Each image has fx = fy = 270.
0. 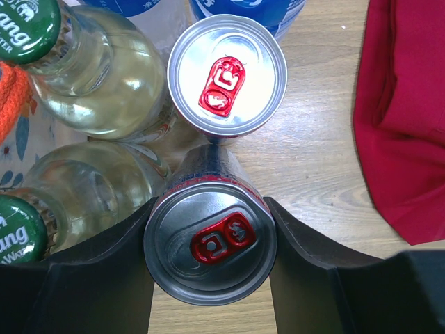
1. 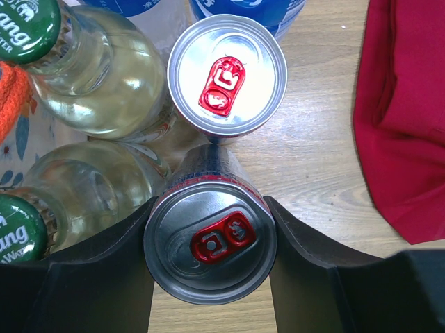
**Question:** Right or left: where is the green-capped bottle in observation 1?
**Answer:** left

